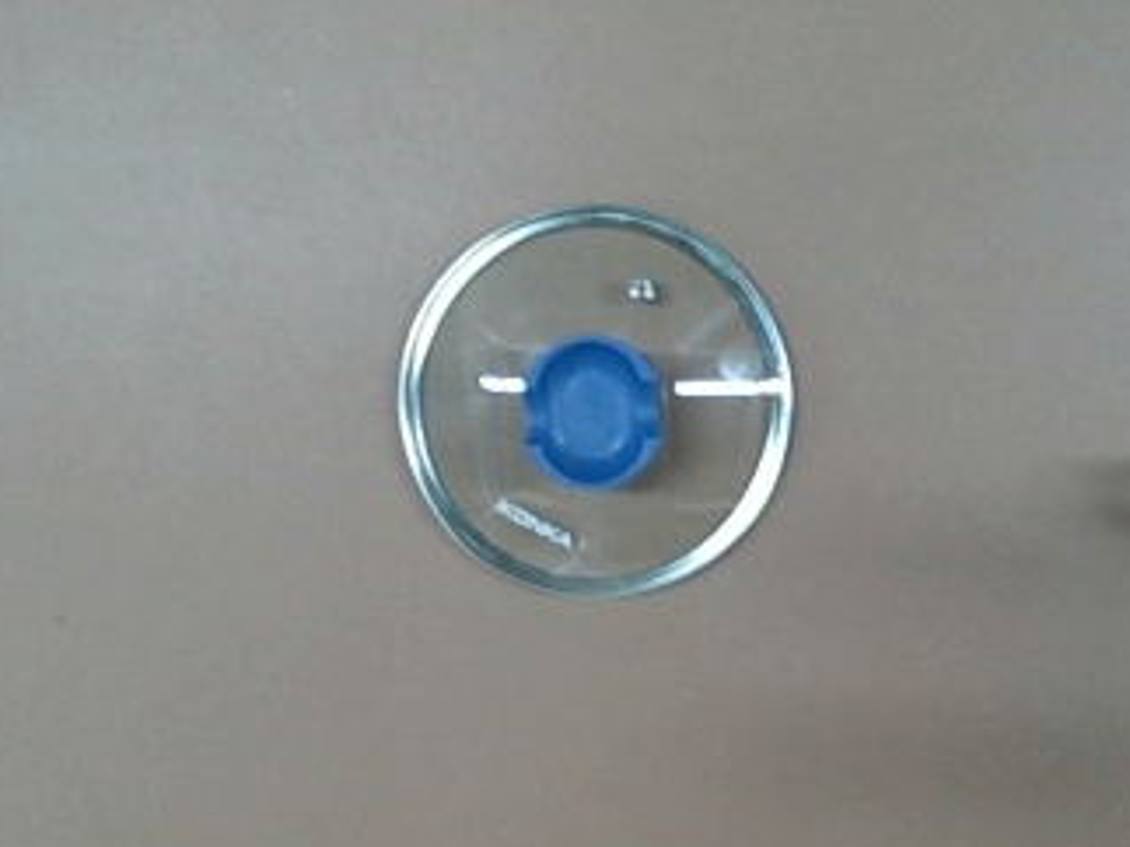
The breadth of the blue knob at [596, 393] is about 54 mm.
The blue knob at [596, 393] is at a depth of 550 mm.
